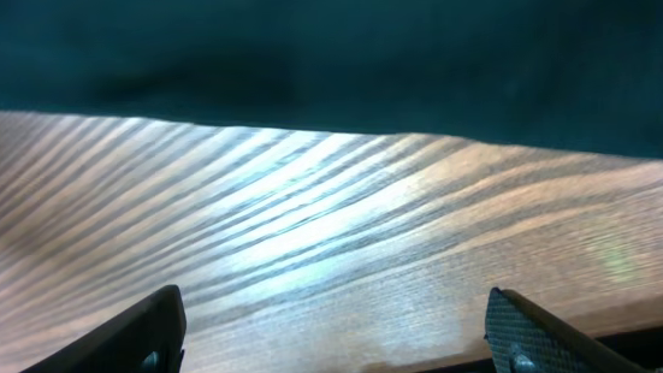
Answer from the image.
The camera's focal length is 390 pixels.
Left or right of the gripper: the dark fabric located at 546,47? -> right
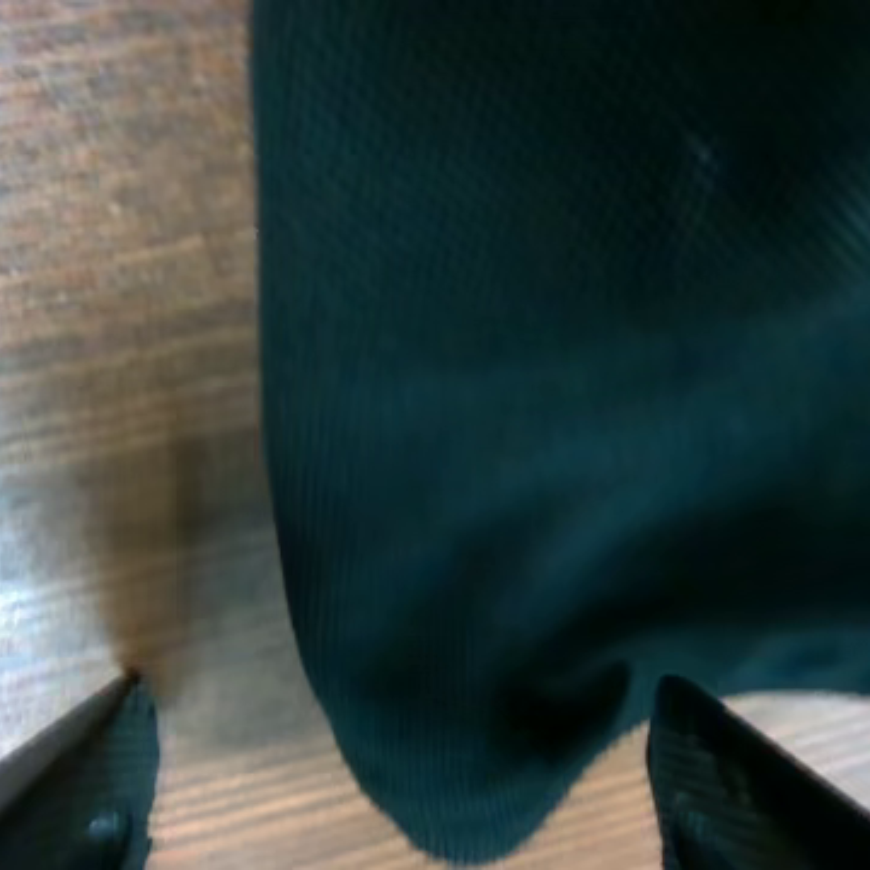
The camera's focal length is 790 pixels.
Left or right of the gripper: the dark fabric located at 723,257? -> right
